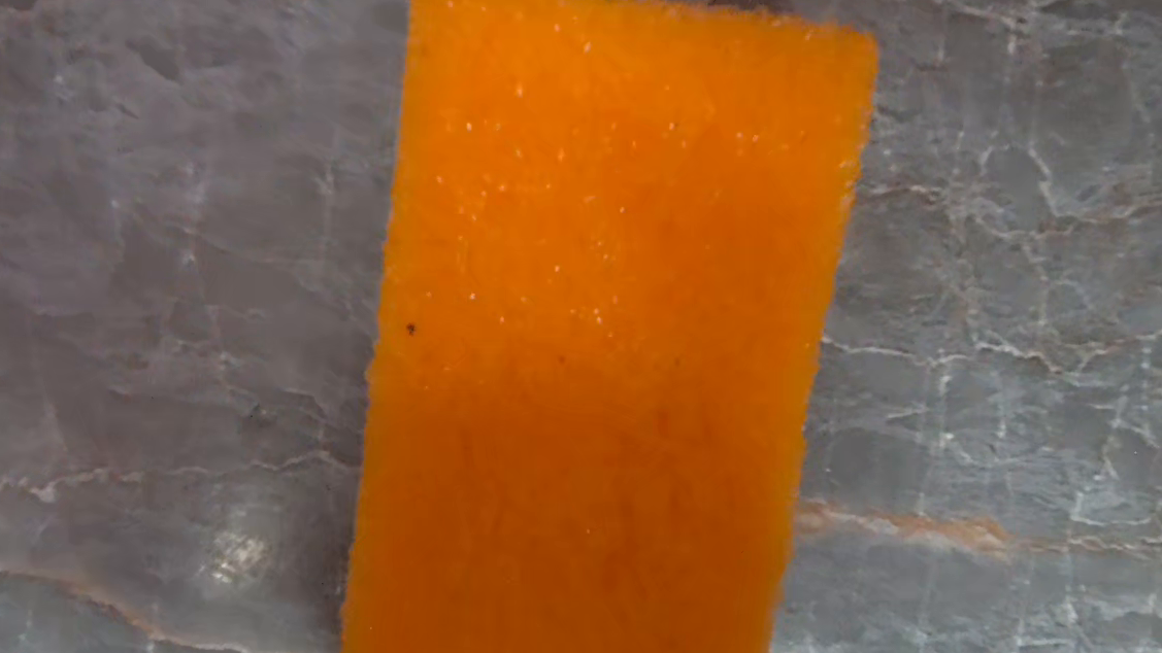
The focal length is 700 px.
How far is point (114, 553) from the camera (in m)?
0.124
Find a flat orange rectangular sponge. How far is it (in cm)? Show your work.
Location: (604, 399)
Edges: (374, 358), (806, 416)
Apparent size = √((806 − 374)² + (416 − 358)²) = 436 px
Physical size ≈ 6.5 cm
Depth = focal length × physical size / apparent size = 700 × 6.5 / 436 = 10.4 cm
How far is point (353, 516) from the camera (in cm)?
12.3
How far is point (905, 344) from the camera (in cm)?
12.6
